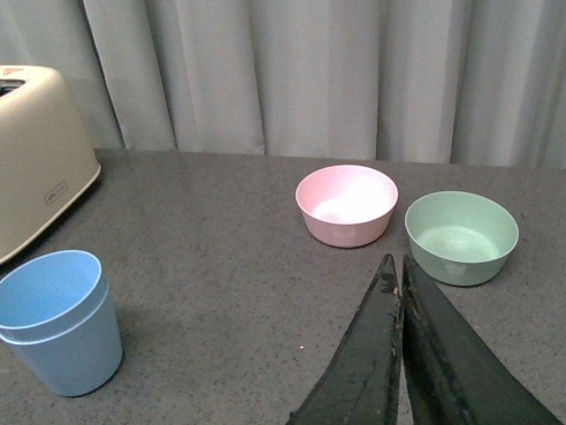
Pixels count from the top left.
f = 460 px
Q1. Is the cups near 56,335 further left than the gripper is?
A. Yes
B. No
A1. A. Yes

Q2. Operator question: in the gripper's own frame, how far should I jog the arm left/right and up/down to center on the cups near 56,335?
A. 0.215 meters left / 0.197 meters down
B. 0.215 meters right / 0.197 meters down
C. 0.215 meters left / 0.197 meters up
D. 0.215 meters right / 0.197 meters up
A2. A. 0.215 meters left / 0.197 meters down

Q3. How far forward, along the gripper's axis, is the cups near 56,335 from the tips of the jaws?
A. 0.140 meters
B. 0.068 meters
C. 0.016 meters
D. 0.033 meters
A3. A. 0.140 meters

